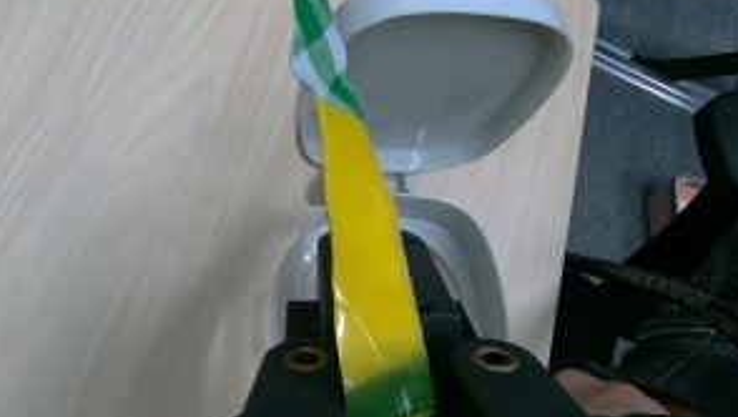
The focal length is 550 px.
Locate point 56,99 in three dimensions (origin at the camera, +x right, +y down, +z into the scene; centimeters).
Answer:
(-16.9, -5.9, 28.0)

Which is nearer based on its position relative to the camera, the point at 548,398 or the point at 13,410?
the point at 548,398

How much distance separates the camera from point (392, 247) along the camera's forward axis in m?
0.083

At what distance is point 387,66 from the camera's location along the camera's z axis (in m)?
0.159

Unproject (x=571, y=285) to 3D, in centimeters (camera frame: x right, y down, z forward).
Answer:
(14.0, 5.4, 39.1)

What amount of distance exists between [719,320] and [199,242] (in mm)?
254

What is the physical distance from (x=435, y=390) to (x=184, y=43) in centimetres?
29.7

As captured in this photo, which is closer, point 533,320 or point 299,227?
point 299,227

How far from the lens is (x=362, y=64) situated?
0.503 ft

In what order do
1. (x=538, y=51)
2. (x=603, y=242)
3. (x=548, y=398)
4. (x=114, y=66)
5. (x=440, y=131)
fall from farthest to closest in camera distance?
(x=603, y=242)
(x=114, y=66)
(x=440, y=131)
(x=538, y=51)
(x=548, y=398)

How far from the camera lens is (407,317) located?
0.077 metres

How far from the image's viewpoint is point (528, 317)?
31.8 centimetres

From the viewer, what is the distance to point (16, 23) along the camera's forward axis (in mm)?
290

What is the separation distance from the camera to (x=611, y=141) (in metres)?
1.332

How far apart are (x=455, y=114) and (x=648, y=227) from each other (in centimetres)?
123.4

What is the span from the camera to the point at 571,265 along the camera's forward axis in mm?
384

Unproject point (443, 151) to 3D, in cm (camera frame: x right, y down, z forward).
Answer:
(2.6, -2.0, 20.2)

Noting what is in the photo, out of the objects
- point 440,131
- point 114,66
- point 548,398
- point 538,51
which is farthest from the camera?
point 114,66

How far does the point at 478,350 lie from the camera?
0.075m

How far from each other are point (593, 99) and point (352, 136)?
4.626 ft

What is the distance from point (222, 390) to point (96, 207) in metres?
0.112

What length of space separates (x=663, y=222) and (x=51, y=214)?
4.133 feet

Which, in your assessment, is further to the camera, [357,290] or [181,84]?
[181,84]
